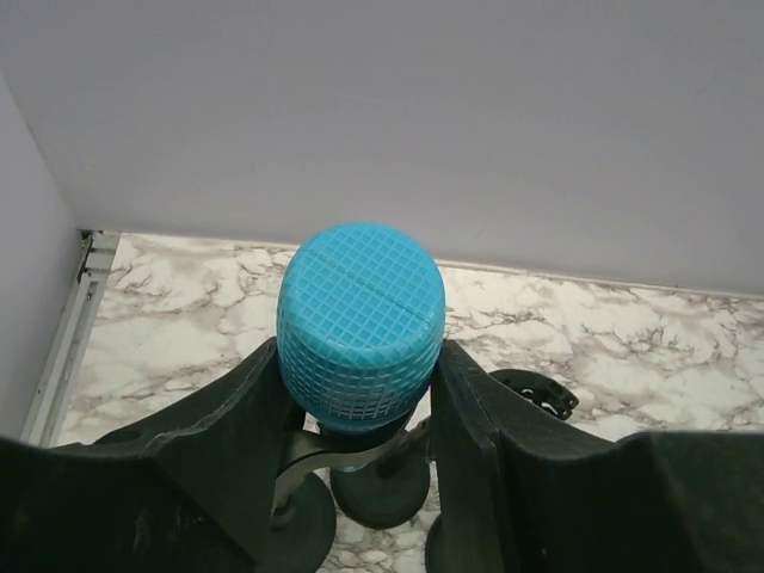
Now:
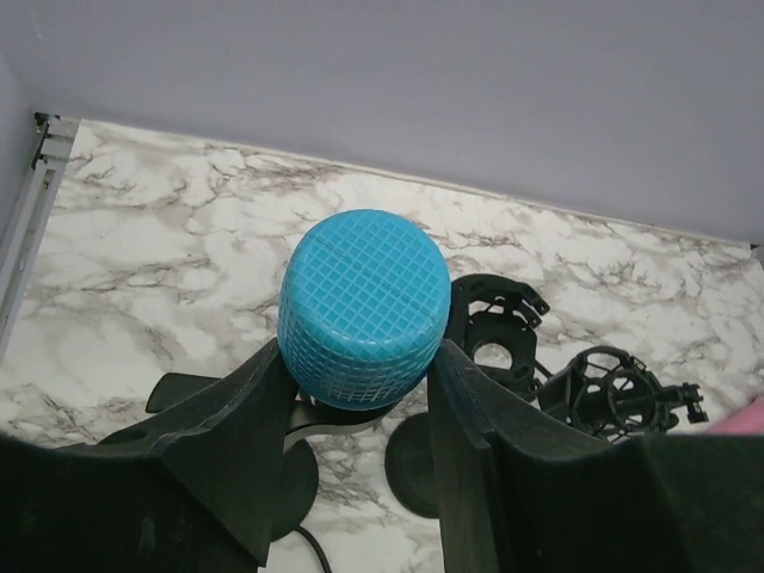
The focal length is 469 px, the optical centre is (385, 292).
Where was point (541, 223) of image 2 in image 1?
[563, 295]
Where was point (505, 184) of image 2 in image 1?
[524, 260]
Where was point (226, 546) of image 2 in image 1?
on the gripper
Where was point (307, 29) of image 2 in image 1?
[326, 142]
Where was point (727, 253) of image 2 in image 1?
[759, 309]
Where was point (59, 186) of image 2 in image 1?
[101, 298]
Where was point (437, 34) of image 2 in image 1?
[447, 136]
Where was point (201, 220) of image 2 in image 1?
[232, 320]
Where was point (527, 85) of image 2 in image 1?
[536, 172]
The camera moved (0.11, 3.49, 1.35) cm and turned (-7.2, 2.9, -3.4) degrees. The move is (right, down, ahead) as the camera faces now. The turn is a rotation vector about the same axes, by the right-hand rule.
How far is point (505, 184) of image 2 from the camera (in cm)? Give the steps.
Match in image 1: (524, 260)
Lens distortion: small
With the camera's turn undone = (524, 260) rotated by (7.2, -2.9, 3.4) degrees = (504, 209)
Disparity in y = 209 − 184 = 25 px
Pixels from centre = 209 − 292 = -83 px
Depth = (focal length × move down − pixels from centre × move ahead) / disparity = (469 × 3.49 − (-83) × 1.35) / 25 = (1636.81 − (-112.05)) / 25 = 1748.86 / 25 = 70.0 cm
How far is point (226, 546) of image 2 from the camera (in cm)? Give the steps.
Match in image 1: it moves with the camera, so can't triangulate
Depth ≈ 7.9 cm
